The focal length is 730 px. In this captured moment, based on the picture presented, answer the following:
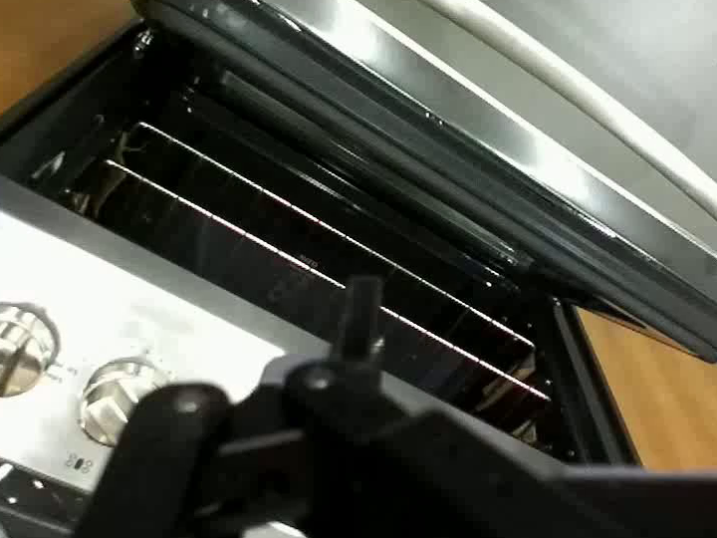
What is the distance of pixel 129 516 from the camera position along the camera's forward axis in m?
0.09

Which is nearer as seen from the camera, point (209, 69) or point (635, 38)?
point (209, 69)

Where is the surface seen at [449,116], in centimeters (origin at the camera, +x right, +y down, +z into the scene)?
(6.4, -10.8, 50.6)

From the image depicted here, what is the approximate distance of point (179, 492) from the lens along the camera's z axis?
9.4 centimetres

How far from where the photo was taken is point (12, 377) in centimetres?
43.1

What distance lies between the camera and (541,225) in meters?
0.57

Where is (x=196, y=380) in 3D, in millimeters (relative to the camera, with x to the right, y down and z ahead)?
(-94, 65, 452)

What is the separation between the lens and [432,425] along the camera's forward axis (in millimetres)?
97

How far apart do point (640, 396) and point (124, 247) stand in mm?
822

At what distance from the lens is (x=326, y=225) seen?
73.8cm

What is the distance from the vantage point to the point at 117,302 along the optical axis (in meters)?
0.43

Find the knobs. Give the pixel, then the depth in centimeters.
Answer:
[3,348], 42.3 centimeters

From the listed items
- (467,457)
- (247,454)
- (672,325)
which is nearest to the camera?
(467,457)

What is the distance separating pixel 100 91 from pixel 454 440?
2.018 ft

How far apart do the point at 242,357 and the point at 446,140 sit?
0.21 metres

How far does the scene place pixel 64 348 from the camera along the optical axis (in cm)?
43.2

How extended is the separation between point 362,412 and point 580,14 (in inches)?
50.53

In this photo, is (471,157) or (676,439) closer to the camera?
(471,157)
